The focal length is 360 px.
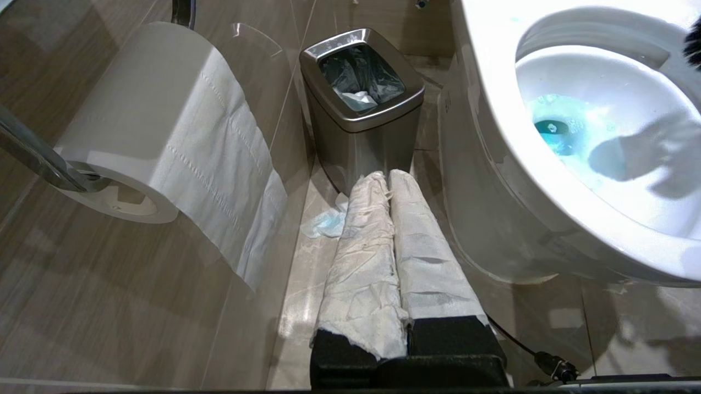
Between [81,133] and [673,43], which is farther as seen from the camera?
[673,43]

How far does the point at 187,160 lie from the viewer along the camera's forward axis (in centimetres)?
20.2

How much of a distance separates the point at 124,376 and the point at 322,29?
2.625 feet

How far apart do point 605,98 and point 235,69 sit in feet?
1.990

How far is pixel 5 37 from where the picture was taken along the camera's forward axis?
0.624 feet

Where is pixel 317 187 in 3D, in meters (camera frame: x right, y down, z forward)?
(-0.083, -0.025, 0.890)

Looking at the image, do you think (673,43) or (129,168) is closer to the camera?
(129,168)

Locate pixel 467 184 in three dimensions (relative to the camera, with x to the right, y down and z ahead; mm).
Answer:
(240, -26, 726)

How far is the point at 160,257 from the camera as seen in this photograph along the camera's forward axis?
332 millimetres

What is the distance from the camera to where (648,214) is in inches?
19.07

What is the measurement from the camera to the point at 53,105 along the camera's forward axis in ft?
0.719

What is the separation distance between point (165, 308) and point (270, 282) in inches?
12.18

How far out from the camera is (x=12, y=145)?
0.154m

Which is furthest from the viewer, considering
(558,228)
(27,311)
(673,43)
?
(673,43)

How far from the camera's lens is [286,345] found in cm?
69.7

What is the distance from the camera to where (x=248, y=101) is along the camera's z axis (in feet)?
1.641

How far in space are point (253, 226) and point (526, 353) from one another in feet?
2.091

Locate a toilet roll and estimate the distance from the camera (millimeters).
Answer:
[164, 125], 191 millimeters
